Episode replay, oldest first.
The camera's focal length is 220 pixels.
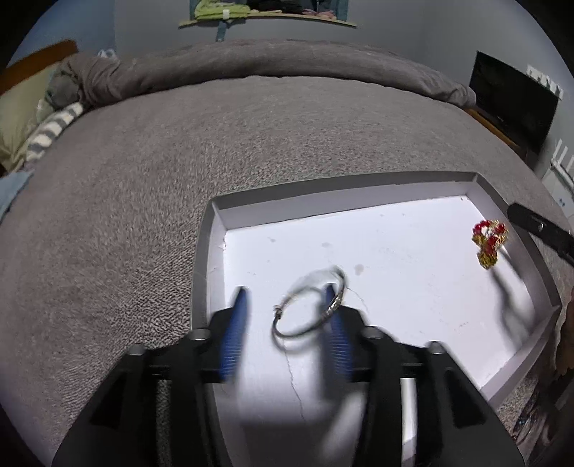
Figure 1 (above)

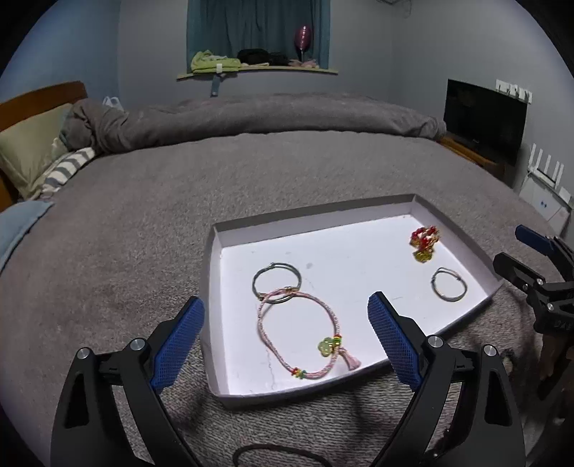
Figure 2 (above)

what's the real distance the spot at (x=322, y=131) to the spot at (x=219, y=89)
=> I get 1656 millimetres.
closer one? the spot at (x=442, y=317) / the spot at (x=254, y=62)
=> Going with the spot at (x=442, y=317).
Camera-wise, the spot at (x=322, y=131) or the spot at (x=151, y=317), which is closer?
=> The spot at (x=151, y=317) sits closer.
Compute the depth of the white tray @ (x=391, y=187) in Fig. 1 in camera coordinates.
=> Roughly 177 millimetres from the viewpoint.
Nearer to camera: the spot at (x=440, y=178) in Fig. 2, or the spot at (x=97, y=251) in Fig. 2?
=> The spot at (x=97, y=251) in Fig. 2 is closer to the camera.
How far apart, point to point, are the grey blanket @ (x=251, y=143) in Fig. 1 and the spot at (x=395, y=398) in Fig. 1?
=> Looks like 280 millimetres.
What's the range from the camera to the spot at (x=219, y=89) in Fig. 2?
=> Looks like 1738 millimetres.
